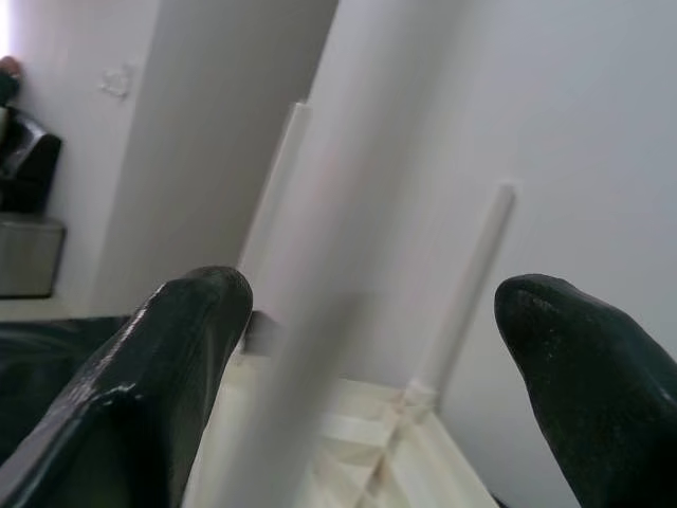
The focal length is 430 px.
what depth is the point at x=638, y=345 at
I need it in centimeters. 7 cm
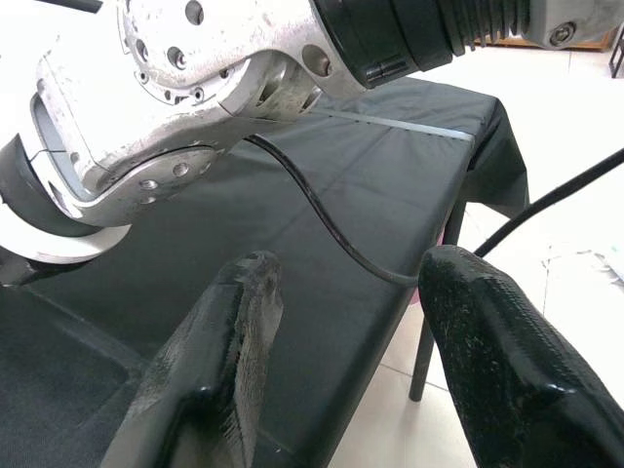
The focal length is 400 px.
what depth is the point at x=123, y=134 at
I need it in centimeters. 12 cm
